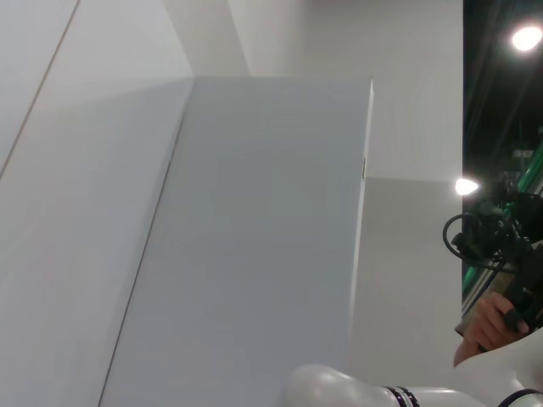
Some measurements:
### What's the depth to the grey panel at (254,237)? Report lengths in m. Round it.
Approx. 0.90 metres

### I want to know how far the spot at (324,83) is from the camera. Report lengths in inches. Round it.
Approx. 42 inches

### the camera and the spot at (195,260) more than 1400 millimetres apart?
No

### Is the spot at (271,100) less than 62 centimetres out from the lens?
No

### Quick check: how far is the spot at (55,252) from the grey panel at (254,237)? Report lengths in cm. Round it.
Approx. 34 centimetres

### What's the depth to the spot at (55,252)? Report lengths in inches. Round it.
Approx. 27 inches

